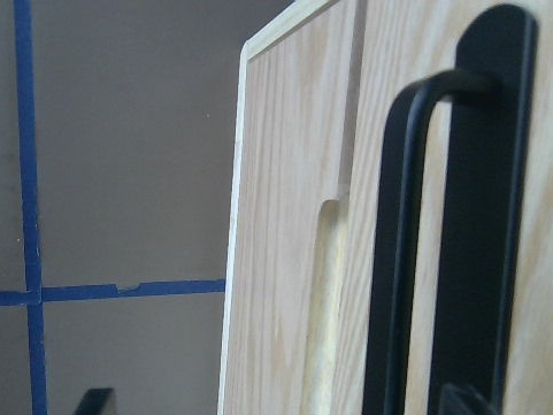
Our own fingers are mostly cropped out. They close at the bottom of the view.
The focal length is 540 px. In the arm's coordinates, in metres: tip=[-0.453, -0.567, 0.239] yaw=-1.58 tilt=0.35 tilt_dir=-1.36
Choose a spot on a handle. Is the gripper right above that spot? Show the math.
Handle: pixel (488, 86)
Going straight down, the gripper lands at: (151, 288)
Error right in the image ≈ 0.060 m
Error up in the image ≈ 0.091 m
Image right, in the arm's axes = (cos(yaw), sin(yaw)) = (cos(-1.58), sin(-1.58)) = (-0.009, -1.000)
Image up, in the arm's axes = (-sin(yaw), cos(yaw)) = (1.000, -0.009)
Move = error right × image right + error up × image up = 0.060 × (-0.009, -1.000) + 0.091 × (1.000, -0.009) = (0.090, -0.061) m
Target = tip + move = (-0.453, -0.567) + (0.090, -0.061) = (-0.363, -0.628) m
Distance to move = √(0.090² + (-0.061)²) = 0.109 m
Lined up (within 0.02 m)? 0.109 ≥ 0.02, so no
